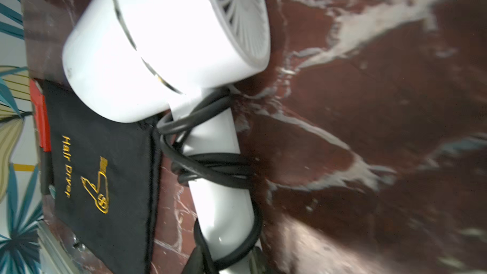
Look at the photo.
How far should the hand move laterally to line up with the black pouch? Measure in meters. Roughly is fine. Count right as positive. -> -0.14
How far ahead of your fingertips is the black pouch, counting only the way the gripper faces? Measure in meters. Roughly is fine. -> 0.13
